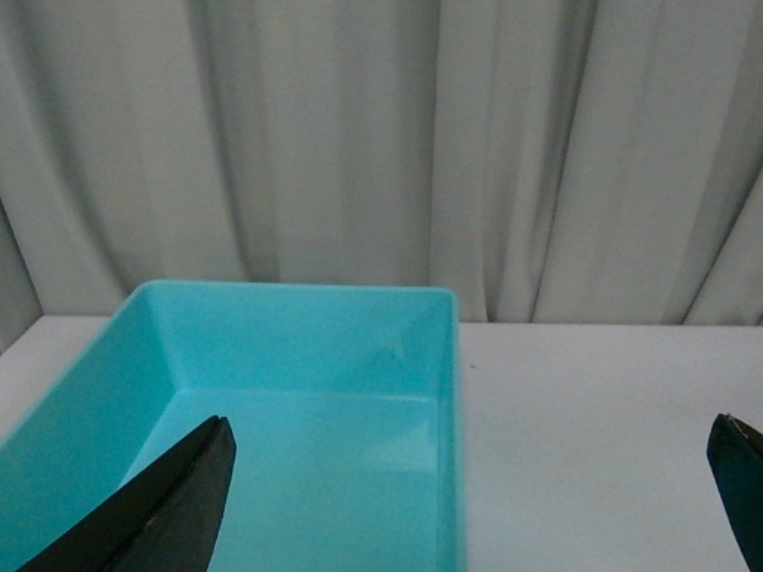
The depth of the turquoise box near (x=157, y=421) is 467 millimetres.
In the wrist view, the vertical jog that puts the tool tip in line with the turquoise box near (x=157, y=421) is 250 millimetres down.
Compared with the jaws, the turquoise box near (x=157, y=421) is off to the left.
